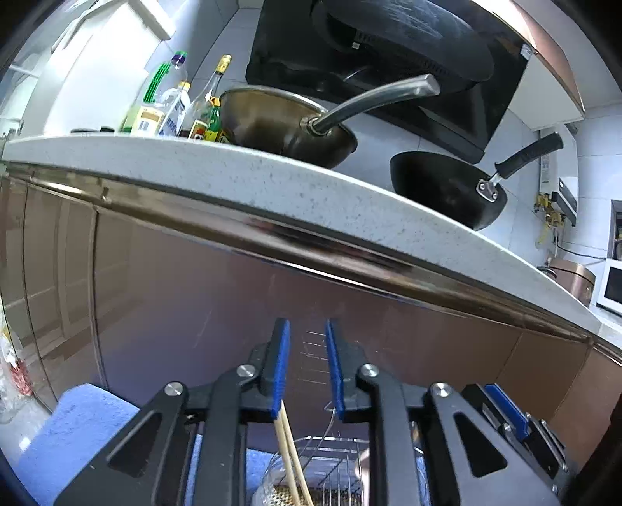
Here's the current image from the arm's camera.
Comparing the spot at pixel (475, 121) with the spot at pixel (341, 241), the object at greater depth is the spot at pixel (475, 121).
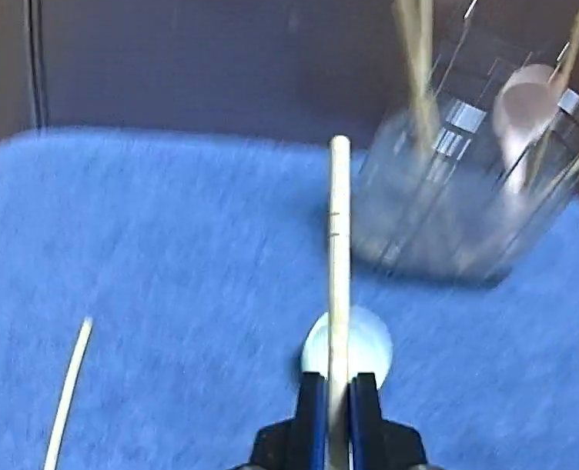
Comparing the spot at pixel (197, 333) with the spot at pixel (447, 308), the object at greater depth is the spot at pixel (447, 308).
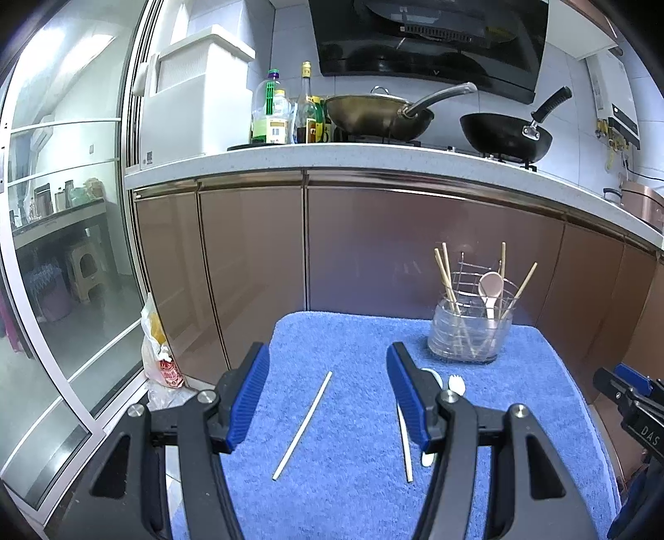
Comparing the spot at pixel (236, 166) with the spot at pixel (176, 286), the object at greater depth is the spot at pixel (176, 286).
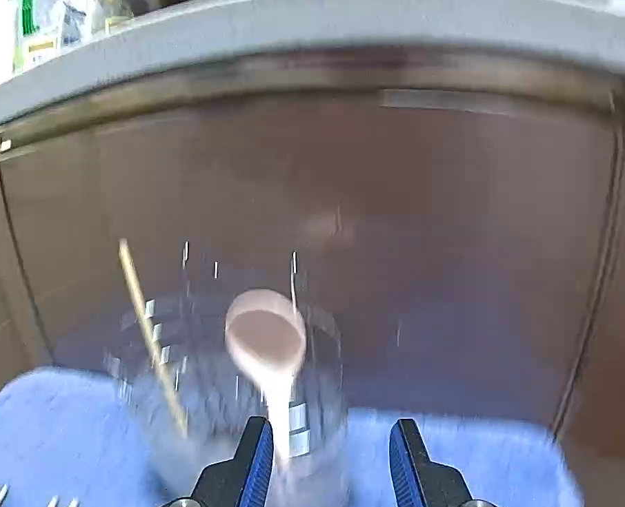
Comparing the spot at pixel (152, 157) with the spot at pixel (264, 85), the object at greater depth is the spot at pixel (152, 157).
